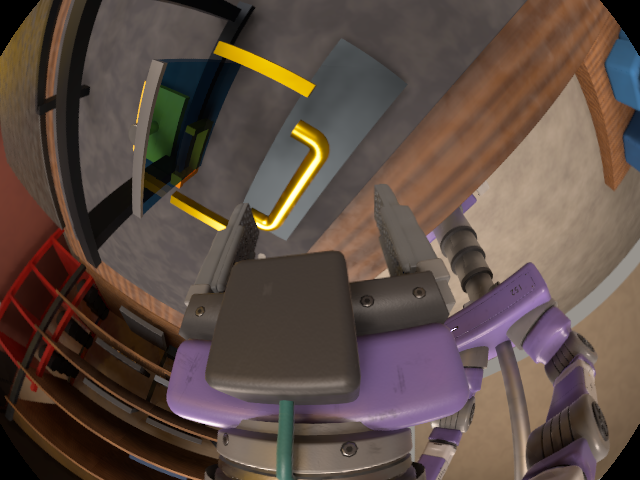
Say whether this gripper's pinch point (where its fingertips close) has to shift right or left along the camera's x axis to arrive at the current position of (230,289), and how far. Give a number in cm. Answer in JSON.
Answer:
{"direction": "left", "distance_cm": 1.7}

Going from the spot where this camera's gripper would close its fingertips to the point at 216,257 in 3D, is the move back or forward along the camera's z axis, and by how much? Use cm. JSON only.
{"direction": "back", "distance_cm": 4.8}

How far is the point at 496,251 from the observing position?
1.450 meters

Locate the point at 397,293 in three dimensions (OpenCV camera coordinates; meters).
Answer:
(0.025, 0.017, 0.068)

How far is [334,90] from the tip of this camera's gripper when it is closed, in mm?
183

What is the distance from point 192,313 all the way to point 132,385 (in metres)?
4.978

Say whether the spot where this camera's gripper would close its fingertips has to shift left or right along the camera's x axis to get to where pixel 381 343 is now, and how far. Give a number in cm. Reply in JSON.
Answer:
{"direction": "right", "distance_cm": 2.2}

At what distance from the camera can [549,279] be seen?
5.226 ft

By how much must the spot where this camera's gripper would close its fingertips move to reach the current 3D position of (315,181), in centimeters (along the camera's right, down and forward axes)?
(-0.1, -6.4, 16.4)

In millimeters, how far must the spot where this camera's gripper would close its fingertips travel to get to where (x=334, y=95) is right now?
180

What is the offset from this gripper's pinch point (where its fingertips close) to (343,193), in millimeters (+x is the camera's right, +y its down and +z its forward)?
(42, -50, 183)

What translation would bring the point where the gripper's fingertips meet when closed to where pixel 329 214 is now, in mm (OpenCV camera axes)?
(21, -20, 211)

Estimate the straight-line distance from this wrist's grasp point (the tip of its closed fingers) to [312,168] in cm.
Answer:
5.1

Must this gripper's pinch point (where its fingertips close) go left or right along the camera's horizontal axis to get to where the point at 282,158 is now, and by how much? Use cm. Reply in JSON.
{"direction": "left", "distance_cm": 4.9}

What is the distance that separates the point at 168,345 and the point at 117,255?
145.76 inches

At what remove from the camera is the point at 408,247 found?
96mm

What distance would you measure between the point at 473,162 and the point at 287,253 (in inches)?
15.01

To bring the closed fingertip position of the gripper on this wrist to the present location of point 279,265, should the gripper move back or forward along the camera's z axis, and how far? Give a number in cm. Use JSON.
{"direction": "back", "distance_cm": 10.2}

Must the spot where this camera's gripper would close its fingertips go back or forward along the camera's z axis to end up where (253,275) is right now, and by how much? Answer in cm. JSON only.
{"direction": "back", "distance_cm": 10.3}

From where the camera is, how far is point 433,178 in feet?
1.050
